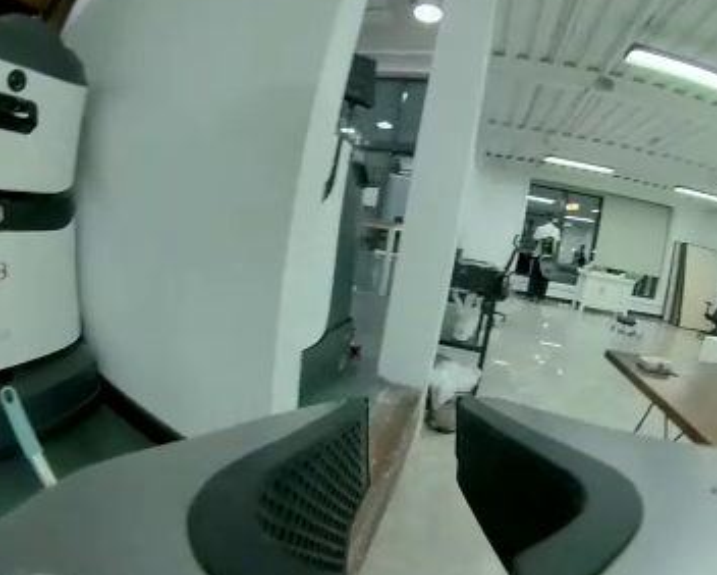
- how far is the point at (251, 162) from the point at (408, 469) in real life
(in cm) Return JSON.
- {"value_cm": 130.8}
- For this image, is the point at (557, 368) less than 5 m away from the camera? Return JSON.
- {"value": true}
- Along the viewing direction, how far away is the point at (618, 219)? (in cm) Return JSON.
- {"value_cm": 378.7}
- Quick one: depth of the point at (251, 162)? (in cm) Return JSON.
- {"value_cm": 54.9}
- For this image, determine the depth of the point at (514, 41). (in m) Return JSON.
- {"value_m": 1.989}
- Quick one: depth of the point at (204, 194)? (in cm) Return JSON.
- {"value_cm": 60.2}
